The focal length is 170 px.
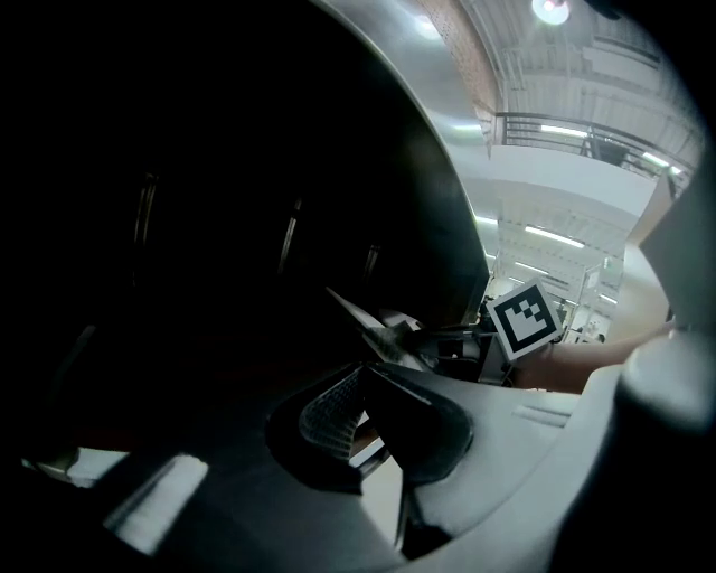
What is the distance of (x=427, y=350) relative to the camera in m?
0.205

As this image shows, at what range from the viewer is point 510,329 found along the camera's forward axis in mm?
120

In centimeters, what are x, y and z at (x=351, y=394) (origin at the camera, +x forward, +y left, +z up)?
(8.8, 0.4, -6.5)

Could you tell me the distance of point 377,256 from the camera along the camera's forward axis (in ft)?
2.212

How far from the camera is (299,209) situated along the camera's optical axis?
415mm

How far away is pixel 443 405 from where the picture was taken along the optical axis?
51 millimetres

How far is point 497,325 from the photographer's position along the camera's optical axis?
128mm

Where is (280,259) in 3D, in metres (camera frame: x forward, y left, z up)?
(0.435, 0.216, 0.066)

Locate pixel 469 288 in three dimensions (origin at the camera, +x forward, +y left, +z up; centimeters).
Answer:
(42.2, -30.7, -1.4)

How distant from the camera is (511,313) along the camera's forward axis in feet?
0.403

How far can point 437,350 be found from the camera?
19.4cm

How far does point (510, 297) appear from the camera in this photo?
0.420ft
